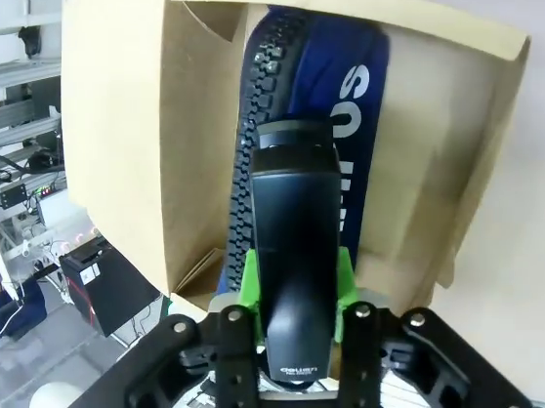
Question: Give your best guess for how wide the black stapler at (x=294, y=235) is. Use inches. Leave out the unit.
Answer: 1.0

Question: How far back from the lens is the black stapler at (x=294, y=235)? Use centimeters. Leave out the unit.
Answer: 10.5

